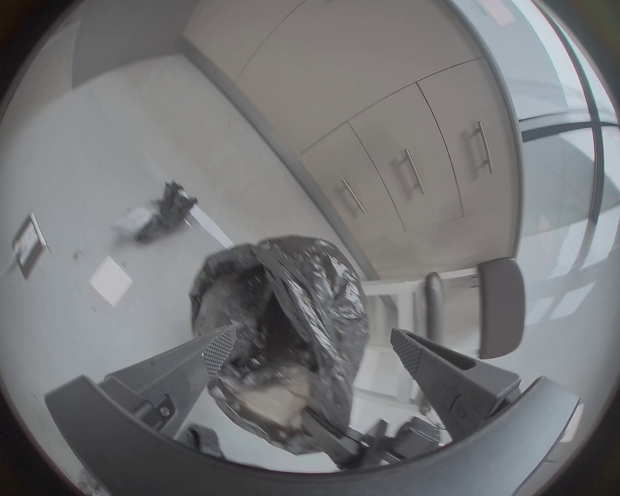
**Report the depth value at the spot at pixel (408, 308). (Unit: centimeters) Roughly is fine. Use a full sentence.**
From where the picture was taken, the spot at pixel (408, 308) is about 35 centimetres away.

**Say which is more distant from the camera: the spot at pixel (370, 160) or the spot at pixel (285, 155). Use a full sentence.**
Comparing the spot at pixel (370, 160) with the spot at pixel (285, 155), the object at greater depth is the spot at pixel (285, 155).

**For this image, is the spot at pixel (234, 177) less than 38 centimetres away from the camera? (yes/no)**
No.

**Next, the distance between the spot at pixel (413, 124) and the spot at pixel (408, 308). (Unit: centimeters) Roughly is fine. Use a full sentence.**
As the crow flies, the spot at pixel (413, 124) to the spot at pixel (408, 308) is 48 centimetres.

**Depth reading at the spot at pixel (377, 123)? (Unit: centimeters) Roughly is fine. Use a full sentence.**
The distance from the camera to the spot at pixel (377, 123) is 38 centimetres.

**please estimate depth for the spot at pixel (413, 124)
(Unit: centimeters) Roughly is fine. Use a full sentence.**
The depth of the spot at pixel (413, 124) is 34 centimetres.

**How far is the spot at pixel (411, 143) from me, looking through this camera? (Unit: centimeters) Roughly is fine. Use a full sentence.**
The depth at the spot at pixel (411, 143) is 38 centimetres.

